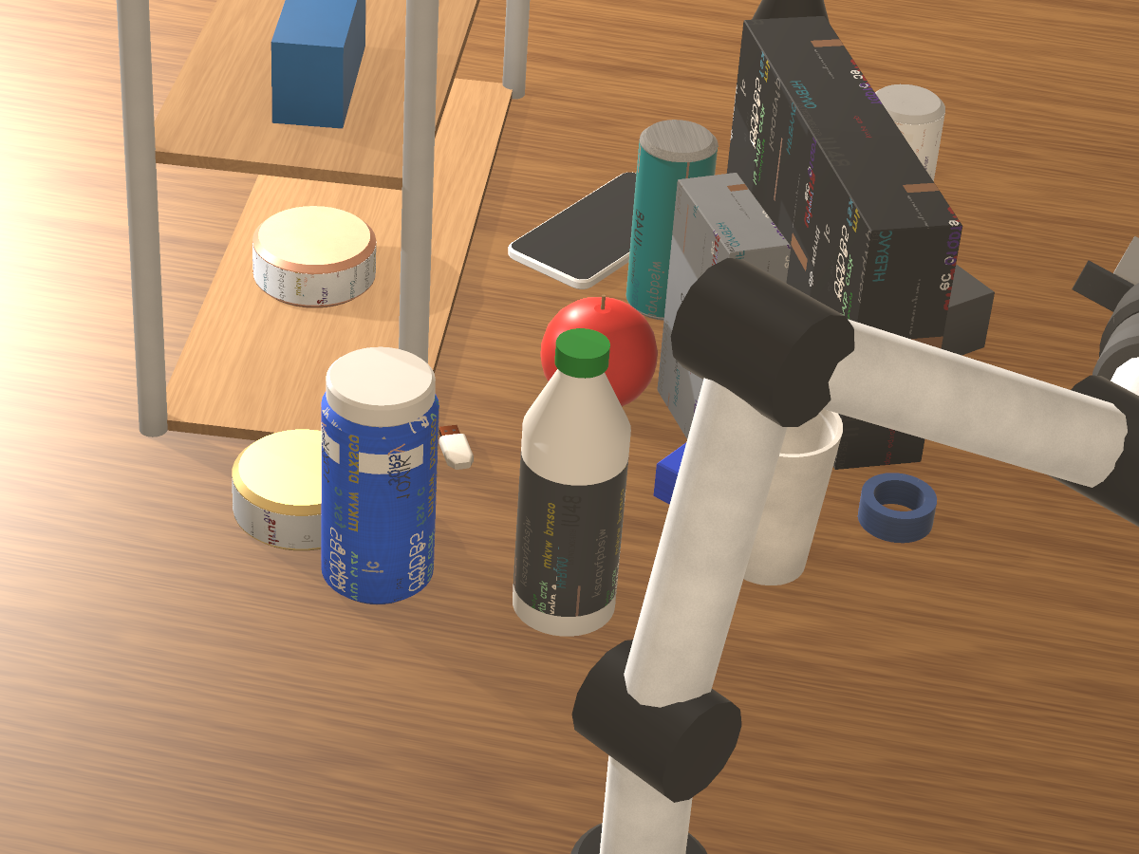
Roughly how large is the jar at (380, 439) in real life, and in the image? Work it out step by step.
Real span ~ 15.3 cm
Edges: (380, 347), (380, 603)
Span in pixels = 603 - 347 = 256 px
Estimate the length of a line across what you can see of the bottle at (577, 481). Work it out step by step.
Real span ~ 6.1 cm
Edges: (519, 477), (626, 486)
Span in pixels = sqrt((626 - 519)**2 + (486 - 477)**2) = 107 px
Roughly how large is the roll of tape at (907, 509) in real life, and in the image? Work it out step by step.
Real span ~ 4.6 cm
Edges: (860, 502), (934, 513)
Span in pixels = sqrt((934 - 860)**2 + (513 - 502)**2) = 75 px
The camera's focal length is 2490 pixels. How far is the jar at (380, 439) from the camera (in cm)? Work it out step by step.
Depth = focal length * real span / span in pixels = 2490 * 15.3 / 256 = 148.8 cm
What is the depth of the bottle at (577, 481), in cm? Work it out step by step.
Depth = focal length * real span / span in pixels = 2490 * 6.1 / 107 = 142.0 cm
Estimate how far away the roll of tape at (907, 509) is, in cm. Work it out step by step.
Depth = focal length * real span / span in pixels = 2490 * 4.6 / 75 = 152.7 cm
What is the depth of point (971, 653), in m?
1.47
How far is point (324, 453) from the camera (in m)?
1.42
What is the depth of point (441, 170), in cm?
186.7
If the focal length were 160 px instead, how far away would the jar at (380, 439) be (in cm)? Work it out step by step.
Depth = focal length * real span / span in pixels = 160 * 15.3 / 256 = 9.6 cm
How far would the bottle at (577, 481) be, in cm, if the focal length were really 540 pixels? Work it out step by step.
Depth = focal length * real span / span in pixels = 540 * 6.1 / 107 = 30.8 cm
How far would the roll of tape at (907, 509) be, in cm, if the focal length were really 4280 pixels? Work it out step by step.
Depth = focal length * real span / span in pixels = 4280 * 4.6 / 75 = 262.5 cm
